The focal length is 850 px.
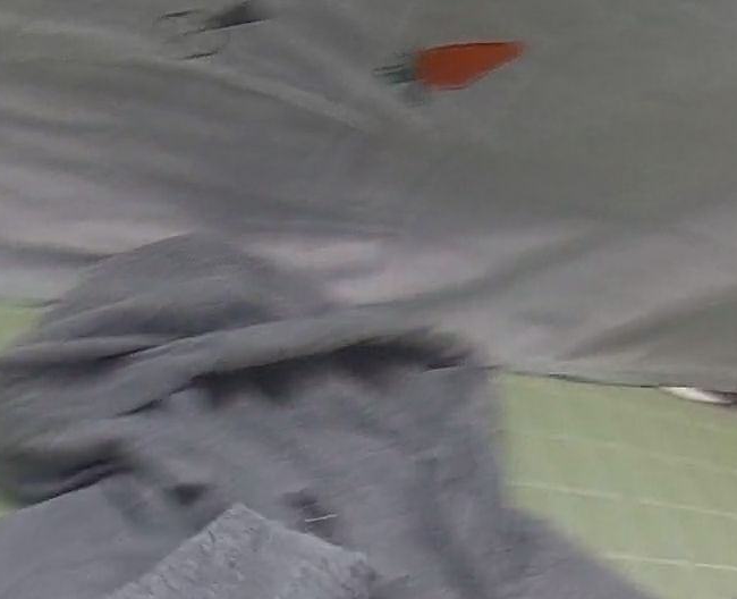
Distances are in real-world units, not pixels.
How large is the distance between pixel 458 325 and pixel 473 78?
0.517 ft

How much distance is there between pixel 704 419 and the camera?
0.596 metres

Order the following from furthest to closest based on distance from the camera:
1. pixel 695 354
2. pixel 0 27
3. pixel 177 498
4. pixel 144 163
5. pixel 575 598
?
pixel 695 354, pixel 144 163, pixel 0 27, pixel 575 598, pixel 177 498

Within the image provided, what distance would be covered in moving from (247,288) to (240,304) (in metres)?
0.014

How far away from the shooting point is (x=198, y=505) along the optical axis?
0.301 metres

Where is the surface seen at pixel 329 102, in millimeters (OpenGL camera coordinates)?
(-18, 109, -458)

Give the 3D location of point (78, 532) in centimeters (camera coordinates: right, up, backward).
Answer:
(-10.4, -8.1, -28.2)

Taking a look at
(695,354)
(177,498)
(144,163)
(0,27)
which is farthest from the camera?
(695,354)

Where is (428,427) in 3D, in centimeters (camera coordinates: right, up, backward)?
(3.0, -6.3, -42.0)

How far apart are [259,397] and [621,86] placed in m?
0.280

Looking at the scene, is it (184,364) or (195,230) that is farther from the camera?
(195,230)

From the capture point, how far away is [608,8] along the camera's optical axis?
44.5cm

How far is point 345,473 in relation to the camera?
1.241 feet

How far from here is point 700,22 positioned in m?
0.454

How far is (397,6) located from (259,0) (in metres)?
0.070

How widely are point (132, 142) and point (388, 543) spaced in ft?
0.842

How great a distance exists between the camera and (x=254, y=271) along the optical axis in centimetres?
44.9

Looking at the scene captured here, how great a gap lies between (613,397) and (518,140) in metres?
0.187

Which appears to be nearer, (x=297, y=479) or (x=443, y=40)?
(x=297, y=479)

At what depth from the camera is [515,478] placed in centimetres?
44.1

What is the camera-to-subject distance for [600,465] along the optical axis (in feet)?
1.584

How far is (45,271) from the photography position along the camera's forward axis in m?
0.444

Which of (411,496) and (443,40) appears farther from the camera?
(443,40)
